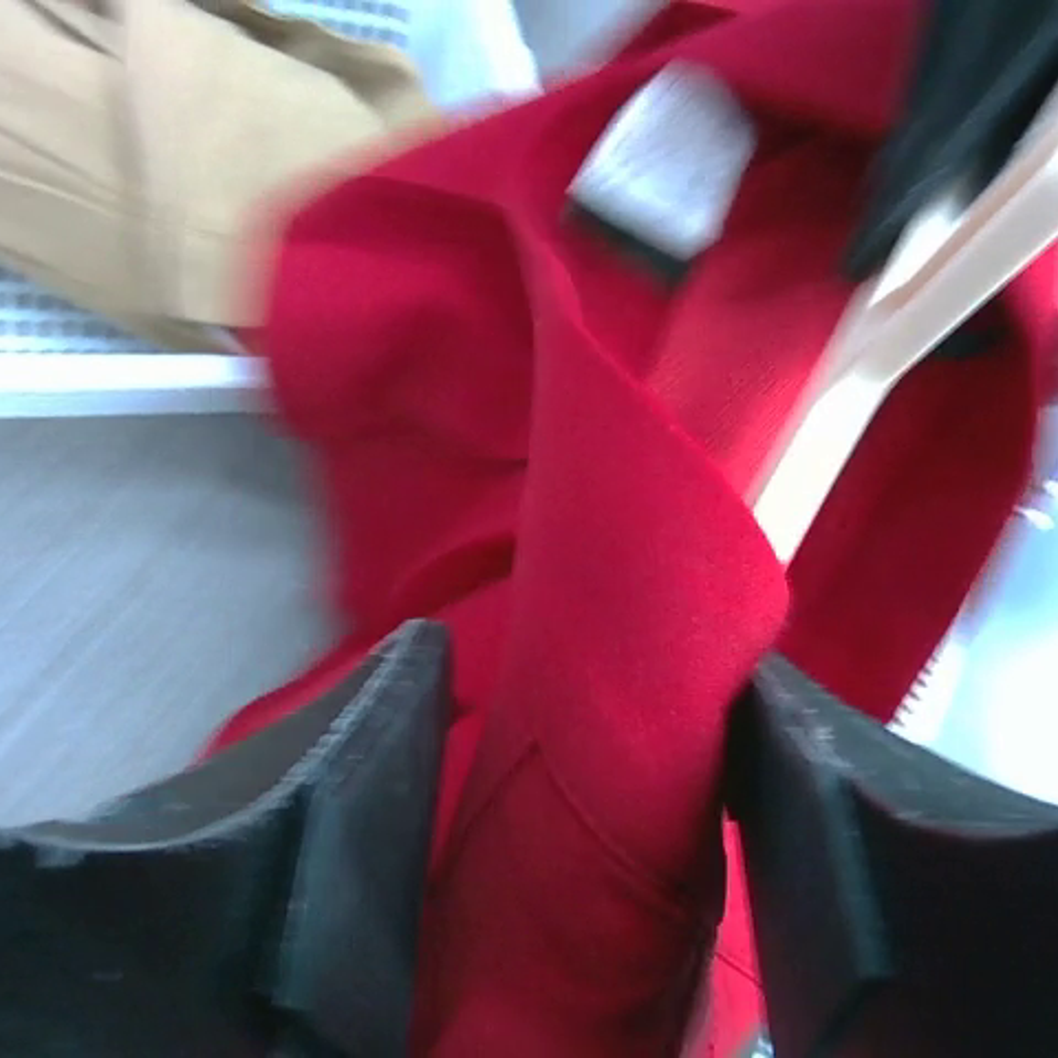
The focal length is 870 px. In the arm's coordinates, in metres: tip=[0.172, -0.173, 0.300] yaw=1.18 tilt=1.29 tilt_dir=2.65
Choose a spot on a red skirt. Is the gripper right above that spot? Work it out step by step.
Red skirt: at (622, 552)
Where the gripper would land: (582, 639)
Offset right in the picture ~ -0.007 m (measured parallel to the ground, though from here the point appears right of the landing spot)
Offset up in the picture ~ 0.002 m
Picture right, in the arm's axes = (cos(yaw), sin(yaw)) = (cos(1.18), sin(1.18)) = (0.381, 0.925)
Picture up, in the arm's axes = (-sin(yaw), cos(yaw)) = (-0.925, 0.381)
Move = offset right * picture right + offset up * picture up = -0.007 * (0.381, 0.925) + 0.002 * (-0.925, 0.381) = (-0.005, -0.006) m
Goal = tip + move = (0.172, -0.173) + (-0.005, -0.006) = (0.167, -0.179) m
Length of the move = sqrt((-0.005)**2 + (-0.006)**2) = 0.008 m
Lined up (within 0.02 m)? 0.008 < 0.02, so yes
